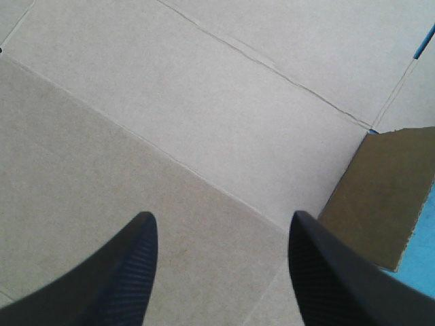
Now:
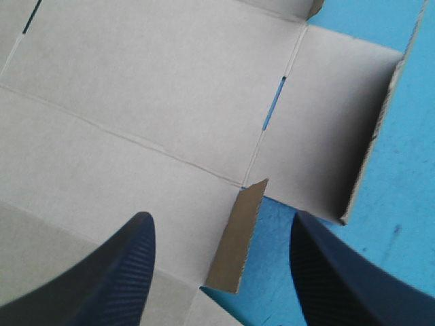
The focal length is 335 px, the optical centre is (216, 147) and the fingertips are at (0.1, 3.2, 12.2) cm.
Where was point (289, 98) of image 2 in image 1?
out of view
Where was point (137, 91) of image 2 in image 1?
out of view
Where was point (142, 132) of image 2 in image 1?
[248, 38]
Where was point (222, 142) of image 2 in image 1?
[354, 67]
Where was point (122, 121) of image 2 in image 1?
[225, 19]
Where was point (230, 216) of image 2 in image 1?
[349, 164]
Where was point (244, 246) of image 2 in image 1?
[409, 211]
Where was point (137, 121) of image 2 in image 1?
[244, 23]
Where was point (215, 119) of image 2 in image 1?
[349, 34]
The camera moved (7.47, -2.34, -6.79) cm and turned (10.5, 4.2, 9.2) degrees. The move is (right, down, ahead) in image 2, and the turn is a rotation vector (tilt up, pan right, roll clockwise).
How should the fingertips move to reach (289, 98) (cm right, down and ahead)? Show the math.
In image 1: out of view, so can't triangulate
Estimated depth ≈ 35.3 cm
Right of the camera = (x − centre x) × depth ÷ focal length = (289 − 216) × 35.3 ÷ 335 = 7.7 cm
Down from the camera = (y − centre y) × depth ÷ focal length = (98 − 147) × 35.3 ÷ 335 = -5.2 cm
Offset = (right, down, depth) − fingertips = (7.7, -5.2, 35.3) − (0.1, 3.2, 12.2) = (7.6, -8.4, 23.1) cm
Would closing now pinch that exact spot? no
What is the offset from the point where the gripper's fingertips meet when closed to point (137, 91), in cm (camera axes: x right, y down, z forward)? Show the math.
In image 1: out of view, so can't triangulate
Estimated depth ≈ 35.6 cm
Right of the camera = (x − centre x) × depth ÷ focal length = (137 − 216) × 35.6 ÷ 335 = -8.4 cm
Down from the camera = (y − centre y) × depth ÷ focal length = (91 − 147) × 35.6 ÷ 335 = -6.0 cm
Offset = (right, down, depth) − fingertips = (-8.4, -6.0, 35.6) − (0.1, 3.2, 12.2) = (-8.5, -9.2, 23.4) cm
Would closing now pinch that exact spot? no
